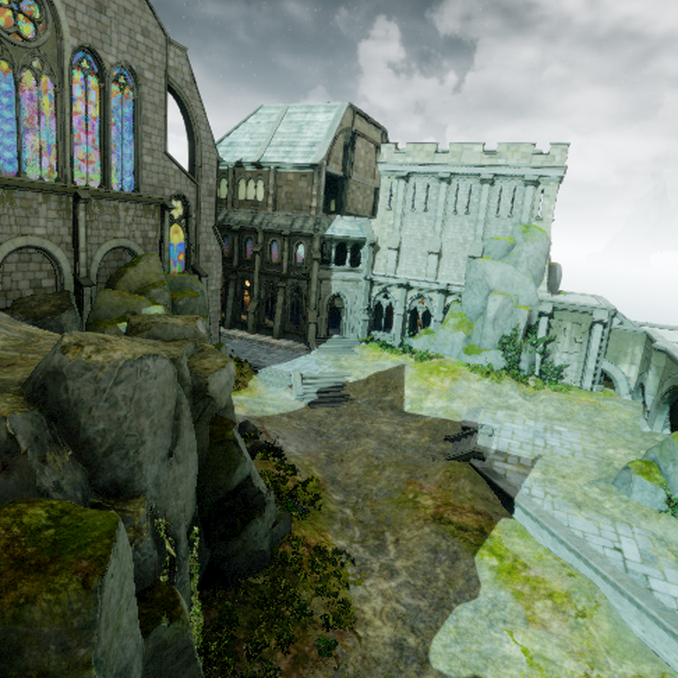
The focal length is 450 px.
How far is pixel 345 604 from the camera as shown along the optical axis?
1380cm

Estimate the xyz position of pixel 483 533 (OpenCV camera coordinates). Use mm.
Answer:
(5461, 7260, 17301)

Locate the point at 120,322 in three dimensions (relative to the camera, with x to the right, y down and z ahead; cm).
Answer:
(-1062, -87, 2181)

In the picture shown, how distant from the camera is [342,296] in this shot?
37.5 meters

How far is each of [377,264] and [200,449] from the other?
27.4m

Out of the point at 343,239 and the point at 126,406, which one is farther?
the point at 343,239

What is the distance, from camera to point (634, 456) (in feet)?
74.3

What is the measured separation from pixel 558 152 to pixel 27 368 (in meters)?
33.2

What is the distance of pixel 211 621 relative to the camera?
510 inches

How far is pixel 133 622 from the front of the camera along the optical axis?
696cm

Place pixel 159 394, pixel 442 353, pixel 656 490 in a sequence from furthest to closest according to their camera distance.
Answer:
pixel 442 353
pixel 656 490
pixel 159 394

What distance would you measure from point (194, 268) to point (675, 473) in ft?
93.8

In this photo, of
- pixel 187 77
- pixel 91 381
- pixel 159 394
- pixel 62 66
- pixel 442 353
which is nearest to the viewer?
pixel 91 381

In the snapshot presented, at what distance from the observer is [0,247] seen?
64.7 feet

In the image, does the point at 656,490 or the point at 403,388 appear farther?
the point at 403,388

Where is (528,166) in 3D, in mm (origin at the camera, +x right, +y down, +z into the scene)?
(13648, -12526, 31363)

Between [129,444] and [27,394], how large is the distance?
2178 mm

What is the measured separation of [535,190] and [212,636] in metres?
32.1

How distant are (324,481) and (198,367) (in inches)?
402

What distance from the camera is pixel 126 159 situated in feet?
90.0

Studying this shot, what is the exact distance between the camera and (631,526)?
17.0m

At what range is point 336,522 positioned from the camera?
17987 mm
